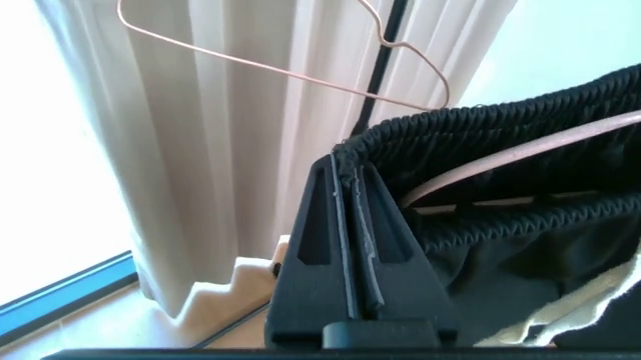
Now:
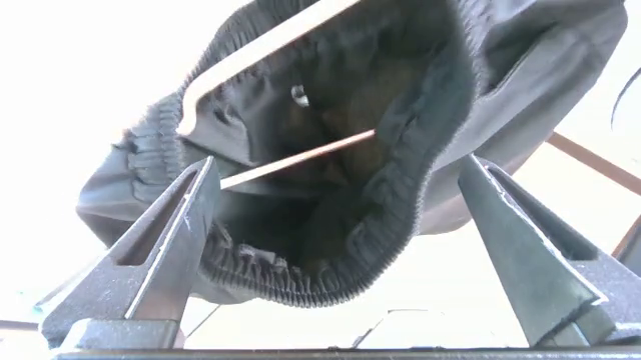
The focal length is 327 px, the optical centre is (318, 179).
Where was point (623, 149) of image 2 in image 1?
out of view
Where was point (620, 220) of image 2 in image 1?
out of view
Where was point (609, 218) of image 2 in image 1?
out of view
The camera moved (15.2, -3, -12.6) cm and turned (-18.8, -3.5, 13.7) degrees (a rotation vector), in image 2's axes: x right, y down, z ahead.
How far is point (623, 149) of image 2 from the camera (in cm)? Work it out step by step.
Same point in image 1: out of view, so can't triangulate
Depth ≈ 123.8 cm
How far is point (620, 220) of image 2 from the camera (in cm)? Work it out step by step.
Same point in image 1: out of view, so can't triangulate
Depth ≈ 125.4 cm
